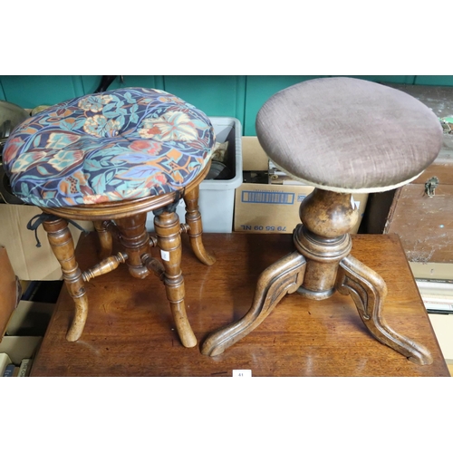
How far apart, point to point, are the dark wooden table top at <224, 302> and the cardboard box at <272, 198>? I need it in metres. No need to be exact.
roughly 0.3 meters
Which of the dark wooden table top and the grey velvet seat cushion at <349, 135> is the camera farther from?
The dark wooden table top is the more distant one.
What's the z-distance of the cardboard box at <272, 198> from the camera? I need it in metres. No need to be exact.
1.7 meters.
